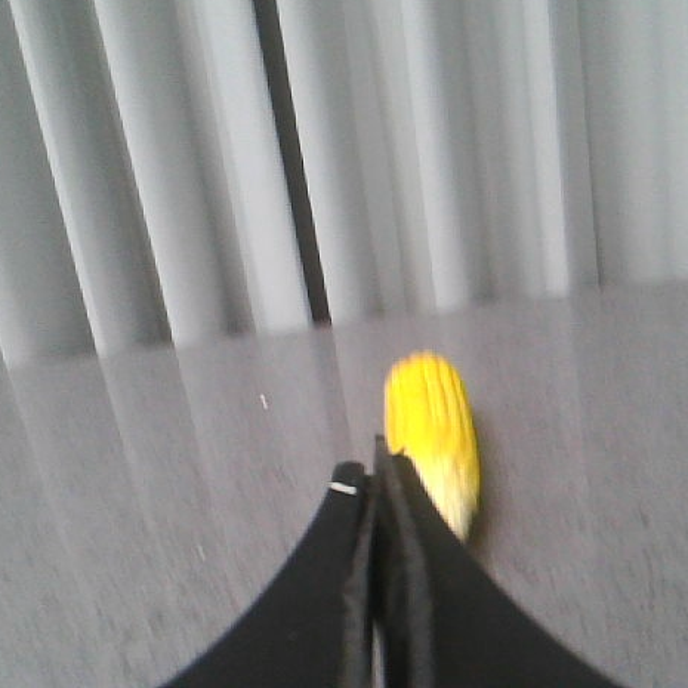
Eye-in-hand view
Q1. The corn seen at [429, 425]: still ahead of the fingertips after they advance 50 centimeters in the direction they face? (yes/no)
A1. no

Q2. Whether the corn seen at [429, 425] is to the gripper's right. (yes/no)
A2. yes

